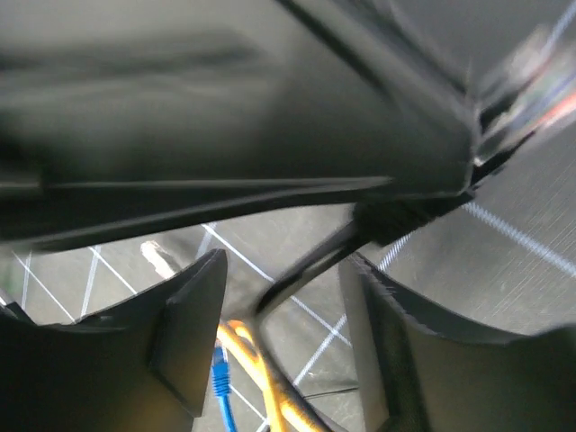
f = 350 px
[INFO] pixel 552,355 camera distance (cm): 3.7
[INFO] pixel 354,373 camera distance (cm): 21.5
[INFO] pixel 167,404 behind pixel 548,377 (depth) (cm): 4.4
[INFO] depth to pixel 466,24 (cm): 14.7
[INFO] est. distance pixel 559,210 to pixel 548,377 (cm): 13.9
